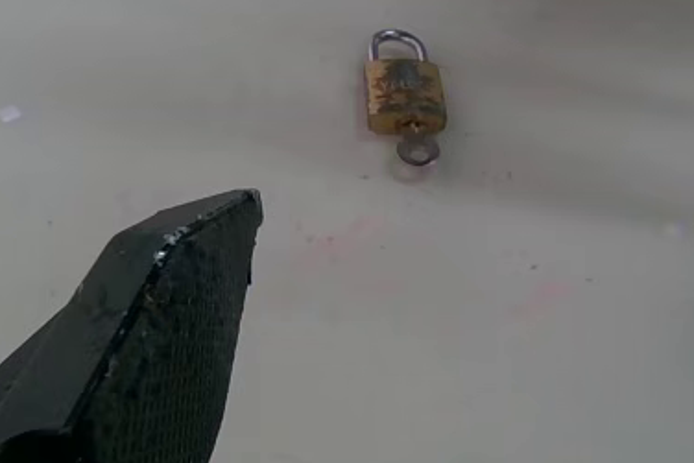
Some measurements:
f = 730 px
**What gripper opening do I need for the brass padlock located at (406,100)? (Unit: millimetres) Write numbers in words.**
twenty-one millimetres

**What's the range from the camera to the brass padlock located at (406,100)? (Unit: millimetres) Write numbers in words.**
two hundred two millimetres

